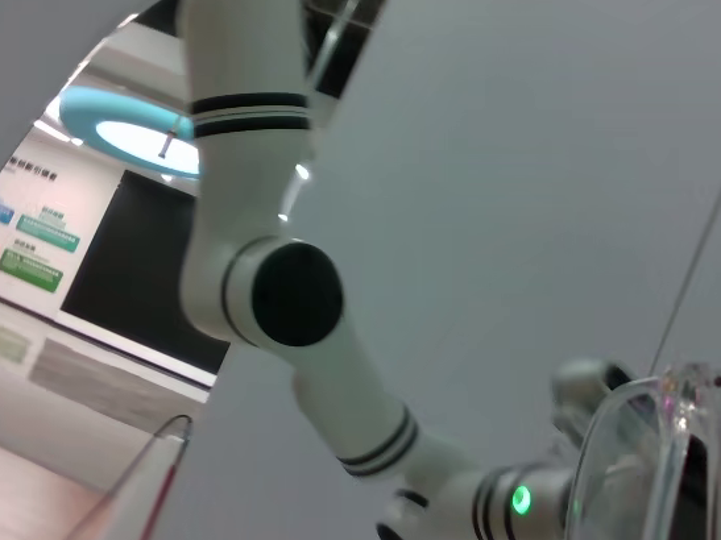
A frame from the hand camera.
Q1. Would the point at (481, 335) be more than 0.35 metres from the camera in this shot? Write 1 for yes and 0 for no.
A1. 1

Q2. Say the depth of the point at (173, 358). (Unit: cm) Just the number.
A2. 503.9

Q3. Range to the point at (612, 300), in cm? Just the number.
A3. 75.0

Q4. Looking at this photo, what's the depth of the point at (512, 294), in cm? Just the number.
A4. 77.0

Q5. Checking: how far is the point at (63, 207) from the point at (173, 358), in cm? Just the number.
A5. 196.4

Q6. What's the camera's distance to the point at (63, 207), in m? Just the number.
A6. 6.289

